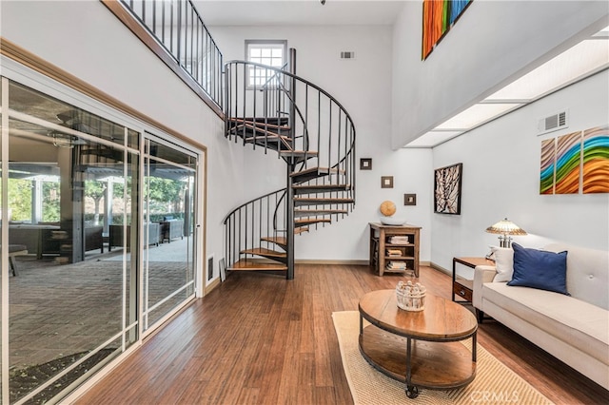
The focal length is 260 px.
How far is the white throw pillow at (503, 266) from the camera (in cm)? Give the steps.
Opposite edges: (503, 247), (503, 282)
Real span ≈ 36.4 cm
Span in pixels = 282 − 247 = 35 px
Depth = focal length × real span / span in pixels = 260 × 36.4 / 35 = 270.4 cm
